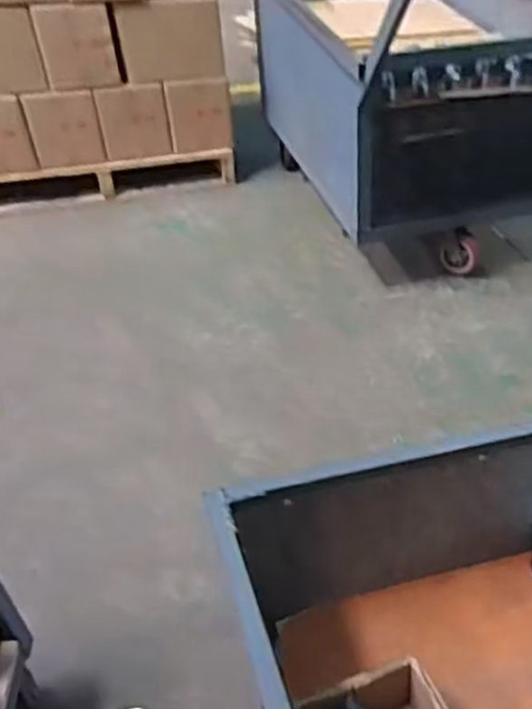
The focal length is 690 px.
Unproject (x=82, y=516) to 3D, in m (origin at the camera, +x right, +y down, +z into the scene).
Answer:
(-0.412, 0.378, 1.597)

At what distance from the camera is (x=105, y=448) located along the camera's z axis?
5.717ft

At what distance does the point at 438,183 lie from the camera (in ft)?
7.347

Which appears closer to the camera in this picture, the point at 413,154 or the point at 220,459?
the point at 220,459

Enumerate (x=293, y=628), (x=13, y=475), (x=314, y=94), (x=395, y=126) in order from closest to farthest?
(x=293, y=628)
(x=13, y=475)
(x=395, y=126)
(x=314, y=94)

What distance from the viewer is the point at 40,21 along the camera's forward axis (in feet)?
8.627

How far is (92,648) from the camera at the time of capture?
1305 millimetres

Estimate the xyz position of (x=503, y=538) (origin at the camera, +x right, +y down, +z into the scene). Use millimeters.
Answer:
(316, 242, 855)

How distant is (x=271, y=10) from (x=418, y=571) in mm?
2118

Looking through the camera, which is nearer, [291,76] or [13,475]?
[13,475]

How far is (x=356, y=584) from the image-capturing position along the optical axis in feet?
2.703

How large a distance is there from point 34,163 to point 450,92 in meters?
1.510

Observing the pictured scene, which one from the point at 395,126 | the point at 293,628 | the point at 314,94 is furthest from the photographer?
the point at 314,94

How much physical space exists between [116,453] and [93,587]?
1.203ft

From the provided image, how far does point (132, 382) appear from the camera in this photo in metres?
1.939

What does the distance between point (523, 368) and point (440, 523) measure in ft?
4.165

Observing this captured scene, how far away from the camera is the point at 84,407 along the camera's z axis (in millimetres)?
1873

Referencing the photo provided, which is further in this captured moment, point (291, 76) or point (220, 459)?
point (291, 76)

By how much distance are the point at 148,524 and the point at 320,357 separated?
69.5 cm

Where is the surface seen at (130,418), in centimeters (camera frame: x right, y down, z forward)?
(-33.5, 17.9, 182.1)

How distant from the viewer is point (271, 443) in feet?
5.660

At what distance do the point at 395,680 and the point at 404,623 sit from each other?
111 millimetres

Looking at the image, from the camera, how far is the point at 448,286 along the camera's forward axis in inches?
90.28
